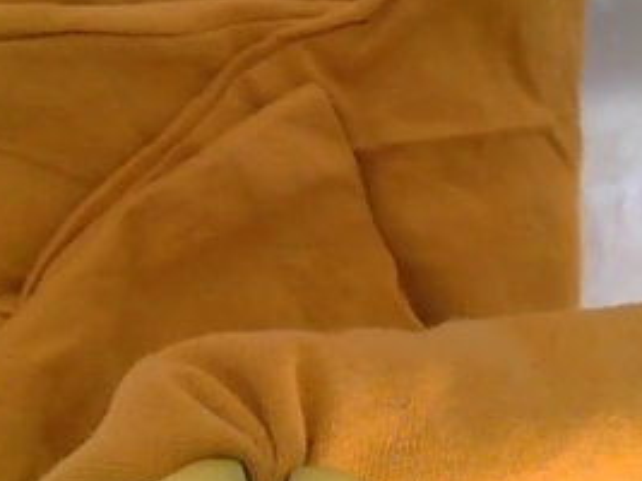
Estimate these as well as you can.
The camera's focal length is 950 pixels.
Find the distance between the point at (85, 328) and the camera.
The camera depth at the point at (85, 328) is 18.0 cm.
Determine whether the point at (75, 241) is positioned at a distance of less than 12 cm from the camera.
No
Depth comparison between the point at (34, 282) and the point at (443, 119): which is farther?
In terms of distance to the camera, between the point at (34, 282) and the point at (443, 119) the larger belongs to the point at (443, 119).
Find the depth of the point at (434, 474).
Along the camera's viewing axis, the point at (434, 474) is 10.6 cm out.
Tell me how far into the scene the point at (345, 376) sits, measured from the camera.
Along the camera's viewing axis, the point at (345, 376) is 10.6 cm out.
